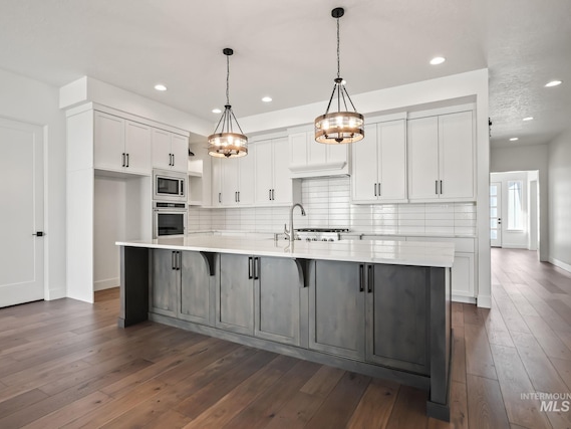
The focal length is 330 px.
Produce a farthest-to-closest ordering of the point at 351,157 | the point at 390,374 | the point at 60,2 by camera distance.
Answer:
the point at 351,157, the point at 60,2, the point at 390,374

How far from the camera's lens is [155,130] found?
203 inches

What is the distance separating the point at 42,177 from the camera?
4.44 metres

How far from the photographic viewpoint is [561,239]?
724cm

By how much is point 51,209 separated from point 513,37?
5806 mm

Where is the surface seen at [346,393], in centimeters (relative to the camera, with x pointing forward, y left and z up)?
(213, -38, -112)

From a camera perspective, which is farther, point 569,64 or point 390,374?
point 569,64

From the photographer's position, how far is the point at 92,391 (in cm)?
210

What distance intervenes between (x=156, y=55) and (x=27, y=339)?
123 inches

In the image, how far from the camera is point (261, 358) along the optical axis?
8.66 feet

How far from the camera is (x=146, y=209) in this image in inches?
202

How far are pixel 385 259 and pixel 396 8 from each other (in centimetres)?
221

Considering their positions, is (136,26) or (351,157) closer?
(136,26)

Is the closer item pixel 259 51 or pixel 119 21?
pixel 119 21

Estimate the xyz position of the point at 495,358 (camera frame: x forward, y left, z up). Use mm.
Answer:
(2716, -1652, -1133)

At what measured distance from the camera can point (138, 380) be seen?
225cm

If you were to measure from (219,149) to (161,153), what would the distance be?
221cm

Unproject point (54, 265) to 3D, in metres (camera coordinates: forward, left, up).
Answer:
(4.51, 3.20, -0.71)

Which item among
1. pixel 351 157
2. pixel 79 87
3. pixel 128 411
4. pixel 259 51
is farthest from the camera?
pixel 351 157

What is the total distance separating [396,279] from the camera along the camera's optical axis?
224 cm

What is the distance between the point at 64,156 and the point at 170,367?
12.2 ft

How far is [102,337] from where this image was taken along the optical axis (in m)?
3.07

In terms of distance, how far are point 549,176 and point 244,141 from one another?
26.2 ft
